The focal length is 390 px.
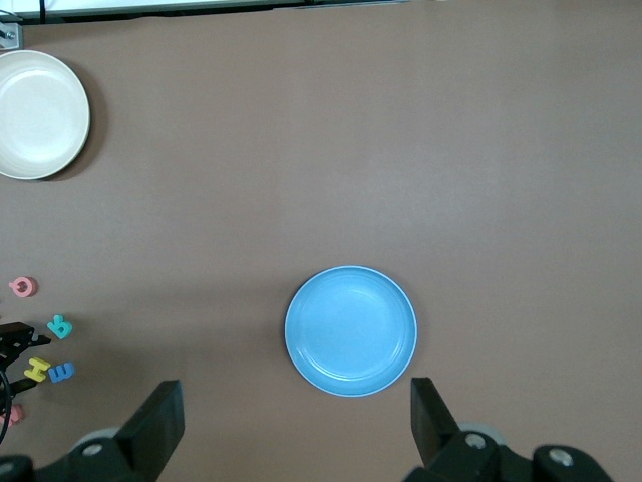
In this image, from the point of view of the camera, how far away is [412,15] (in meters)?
0.587

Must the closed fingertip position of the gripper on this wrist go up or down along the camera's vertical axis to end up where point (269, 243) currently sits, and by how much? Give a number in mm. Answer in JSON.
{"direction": "up", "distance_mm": 58}

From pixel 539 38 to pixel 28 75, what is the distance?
0.796 m

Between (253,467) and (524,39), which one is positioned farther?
(253,467)

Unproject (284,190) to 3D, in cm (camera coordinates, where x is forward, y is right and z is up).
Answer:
(60.3, -6.0, 8.1)

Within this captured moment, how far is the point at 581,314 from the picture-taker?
584mm

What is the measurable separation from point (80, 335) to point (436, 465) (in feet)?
2.250

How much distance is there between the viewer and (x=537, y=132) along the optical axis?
1.907ft

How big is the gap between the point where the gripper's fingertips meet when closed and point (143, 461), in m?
0.065

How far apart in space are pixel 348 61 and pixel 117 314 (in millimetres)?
540

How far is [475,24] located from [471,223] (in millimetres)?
301

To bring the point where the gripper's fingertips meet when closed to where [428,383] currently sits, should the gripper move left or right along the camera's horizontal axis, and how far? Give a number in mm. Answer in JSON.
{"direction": "right", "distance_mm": 50}

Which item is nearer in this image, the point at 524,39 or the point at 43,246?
the point at 524,39

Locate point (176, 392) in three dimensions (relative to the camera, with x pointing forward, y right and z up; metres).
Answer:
(0.142, -0.054, -0.055)

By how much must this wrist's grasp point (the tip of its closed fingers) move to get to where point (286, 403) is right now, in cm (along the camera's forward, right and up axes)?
(44.6, -4.7, -19.3)

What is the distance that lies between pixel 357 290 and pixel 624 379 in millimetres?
425

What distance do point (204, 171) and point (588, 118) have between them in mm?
590

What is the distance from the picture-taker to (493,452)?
99 mm

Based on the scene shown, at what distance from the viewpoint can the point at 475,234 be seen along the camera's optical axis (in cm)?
58.9

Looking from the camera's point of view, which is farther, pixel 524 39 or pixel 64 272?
pixel 64 272

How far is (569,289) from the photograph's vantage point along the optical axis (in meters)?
0.584

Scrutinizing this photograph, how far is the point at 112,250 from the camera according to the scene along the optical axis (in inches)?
24.35

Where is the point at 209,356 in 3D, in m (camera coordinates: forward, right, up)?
(0.615, -0.181, -0.181)

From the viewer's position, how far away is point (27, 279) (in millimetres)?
620

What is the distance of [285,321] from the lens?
607 millimetres
